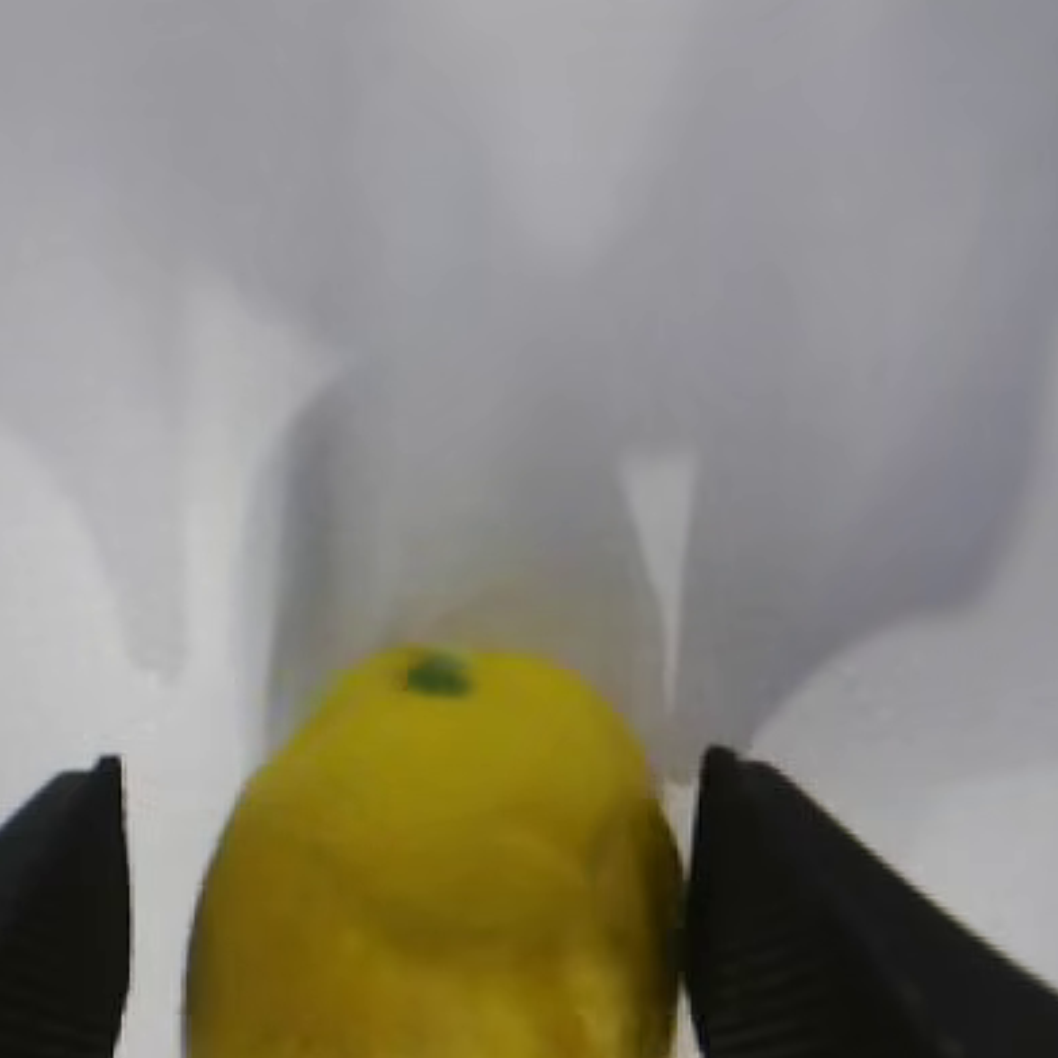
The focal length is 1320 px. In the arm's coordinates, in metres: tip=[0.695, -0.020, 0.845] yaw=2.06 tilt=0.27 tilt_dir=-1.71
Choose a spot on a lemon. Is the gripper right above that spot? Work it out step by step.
Lemon: at (435, 981)
Spot straight below the gripper: (401, 855)
Gap right in the image ≈ 0.007 m
Gap up in the image ≈ 0.001 m
Image right, in the arm's axes = (cos(yaw), sin(yaw)) = (cos(2.06), sin(2.06)) = (-0.470, 0.883)
Image up, in the arm's axes = (-sin(yaw), cos(yaw)) = (-0.883, -0.470)
Move = gap right × image right + gap up × image up = 0.007 × (-0.470, 0.883) + 0.001 × (-0.883, -0.470) = (-0.004, 0.006) m
New position = tip + move = (0.695, -0.020) + (-0.004, 0.006) = (0.691, -0.014) m
Length of the move = √((-0.004)² + 0.006²) = 0.007 m
Lined up (within 0.02 m)? 0.007 < 0.02, so yes
